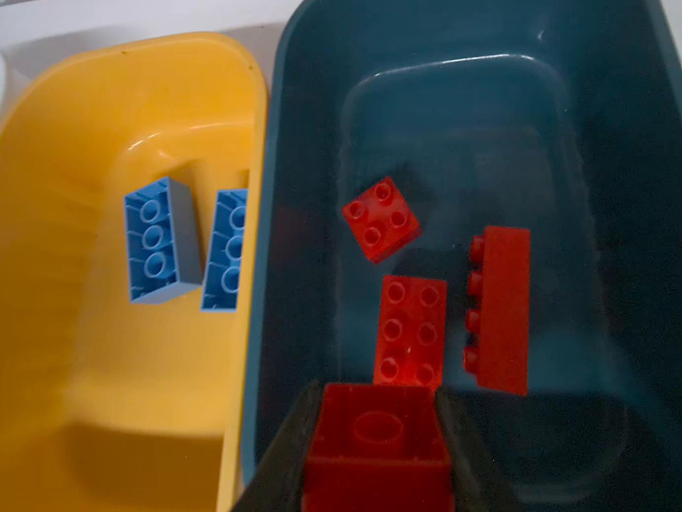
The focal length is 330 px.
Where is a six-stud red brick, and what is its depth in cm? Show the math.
Pixel: (410, 329)
Endpoints: (380, 329), (444, 335)
Size in pixels = sqrt((444 - 380)^2 + (335 - 329)^2) = 64 px
Physical size ≈ 3.0 cm
Depth = focal length * physical size / size in pixels = 330 * 3.0 / 64 = 15.5 cm
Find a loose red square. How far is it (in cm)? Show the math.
Pixel: (381, 219)
Endpoints: (363, 193), (399, 250)
Size in pixels = sqrt((399 - 363)^2 + (250 - 193)^2) = 67 px
Physical size ≈ 3.4 cm
Depth = focal length * physical size / size in pixels = 330 * 3.4 / 67 = 16.7 cm
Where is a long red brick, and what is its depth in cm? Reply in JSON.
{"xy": [502, 309], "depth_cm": 14.2}
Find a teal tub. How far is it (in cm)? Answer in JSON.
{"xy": [470, 21], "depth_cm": 18.5}
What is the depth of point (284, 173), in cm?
15.0
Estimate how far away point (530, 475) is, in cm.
14.9
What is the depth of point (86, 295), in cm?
21.3
